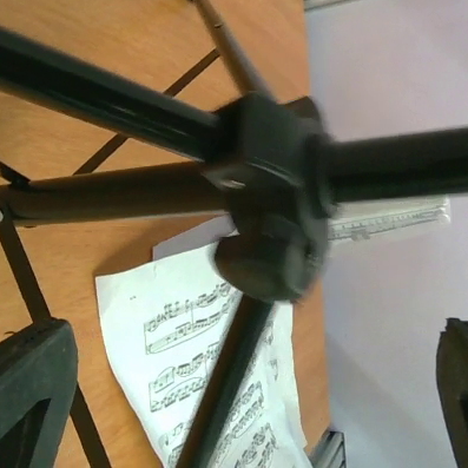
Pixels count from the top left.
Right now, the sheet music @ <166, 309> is 237 millimeters from the gripper tips.
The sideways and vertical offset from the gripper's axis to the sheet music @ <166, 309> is 63 millimeters to the left and 146 millimeters down.
